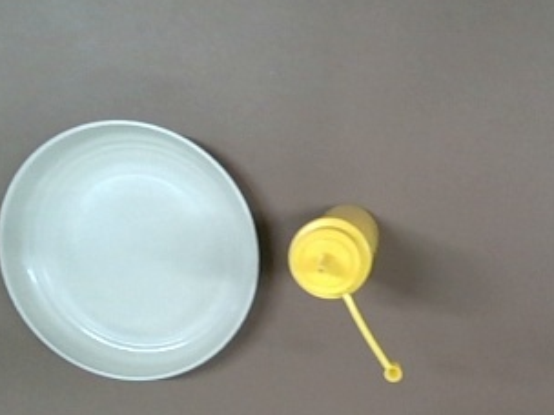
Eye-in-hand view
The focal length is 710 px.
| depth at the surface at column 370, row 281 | 545 millimetres. |
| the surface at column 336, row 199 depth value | 545 millimetres. |
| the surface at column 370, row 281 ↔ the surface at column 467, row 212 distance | 92 millimetres. |
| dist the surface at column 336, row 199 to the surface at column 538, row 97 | 168 millimetres. |
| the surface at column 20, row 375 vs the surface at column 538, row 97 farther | The surface at column 20, row 375. |
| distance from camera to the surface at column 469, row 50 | 518 millimetres. |
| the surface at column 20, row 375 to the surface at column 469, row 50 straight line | 441 millimetres. |
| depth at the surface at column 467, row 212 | 526 millimetres. |
